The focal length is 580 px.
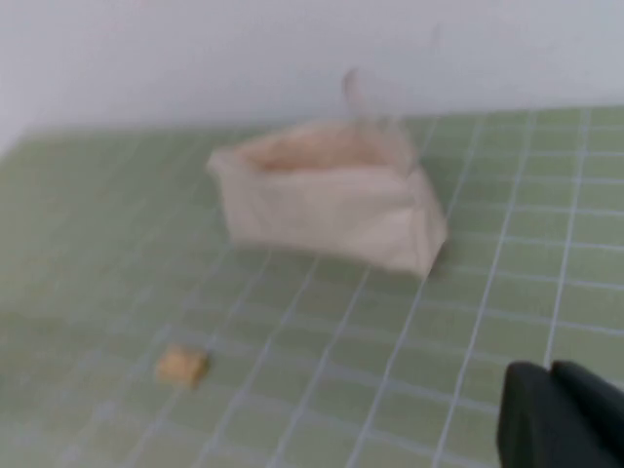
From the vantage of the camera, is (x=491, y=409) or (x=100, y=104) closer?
(x=491, y=409)

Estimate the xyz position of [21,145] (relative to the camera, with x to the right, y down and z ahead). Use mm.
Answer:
(-376, -127, 789)

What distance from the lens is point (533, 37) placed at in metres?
0.58

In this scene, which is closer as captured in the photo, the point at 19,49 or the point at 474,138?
the point at 474,138

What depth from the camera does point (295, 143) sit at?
53.8 centimetres

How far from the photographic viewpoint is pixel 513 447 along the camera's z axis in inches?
4.20

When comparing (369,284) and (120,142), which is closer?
(369,284)

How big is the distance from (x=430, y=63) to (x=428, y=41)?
0.98 inches

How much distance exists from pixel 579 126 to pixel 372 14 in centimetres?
23.6

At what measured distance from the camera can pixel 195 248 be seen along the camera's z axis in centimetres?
53.7

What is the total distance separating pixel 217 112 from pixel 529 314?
47.2 cm

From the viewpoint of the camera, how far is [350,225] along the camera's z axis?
0.46 meters

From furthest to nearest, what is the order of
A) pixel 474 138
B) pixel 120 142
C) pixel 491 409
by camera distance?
pixel 120 142, pixel 474 138, pixel 491 409

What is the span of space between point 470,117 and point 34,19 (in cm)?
56.1

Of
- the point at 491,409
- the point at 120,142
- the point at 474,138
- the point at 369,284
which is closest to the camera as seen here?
the point at 491,409

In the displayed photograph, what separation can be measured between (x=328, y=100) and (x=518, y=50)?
220 millimetres

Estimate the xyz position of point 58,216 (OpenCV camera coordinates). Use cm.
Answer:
(-26.1, -2.5, 62.9)

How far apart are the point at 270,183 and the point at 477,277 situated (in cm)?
17.6

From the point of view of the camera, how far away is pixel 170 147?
2.264 feet

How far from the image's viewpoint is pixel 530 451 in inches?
3.58

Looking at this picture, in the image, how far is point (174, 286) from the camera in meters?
0.50

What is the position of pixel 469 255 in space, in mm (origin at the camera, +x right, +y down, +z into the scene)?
(132, 12, 469)

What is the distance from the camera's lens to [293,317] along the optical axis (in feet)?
1.48
